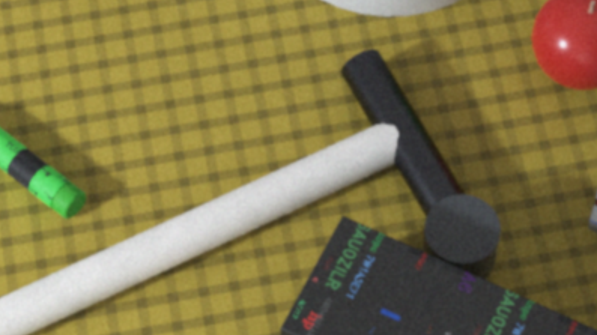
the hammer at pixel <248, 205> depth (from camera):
101 cm
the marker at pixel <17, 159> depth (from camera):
104 cm
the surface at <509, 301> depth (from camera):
94 cm
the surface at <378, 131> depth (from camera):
103 cm
